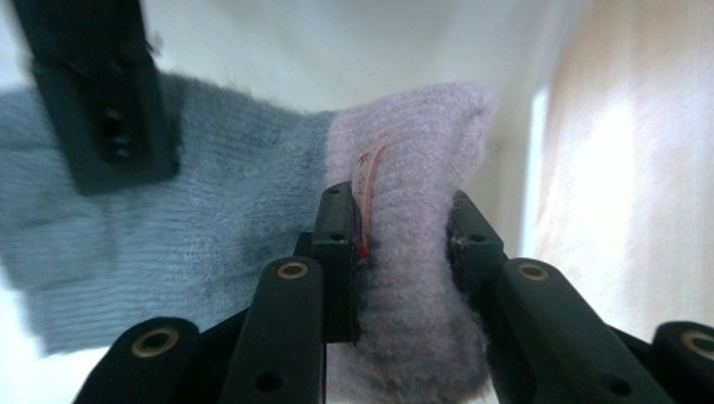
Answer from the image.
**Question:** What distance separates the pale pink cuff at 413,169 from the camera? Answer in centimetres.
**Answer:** roughly 9.1 centimetres

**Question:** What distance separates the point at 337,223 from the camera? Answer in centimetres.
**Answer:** roughly 8.3 centimetres

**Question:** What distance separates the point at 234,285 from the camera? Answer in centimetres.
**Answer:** roughly 11.9 centimetres

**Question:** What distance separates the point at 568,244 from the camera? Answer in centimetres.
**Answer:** roughly 19.5 centimetres

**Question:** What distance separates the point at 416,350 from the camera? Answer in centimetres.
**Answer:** roughly 7.7 centimetres

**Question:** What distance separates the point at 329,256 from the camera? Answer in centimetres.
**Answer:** roughly 7.6 centimetres

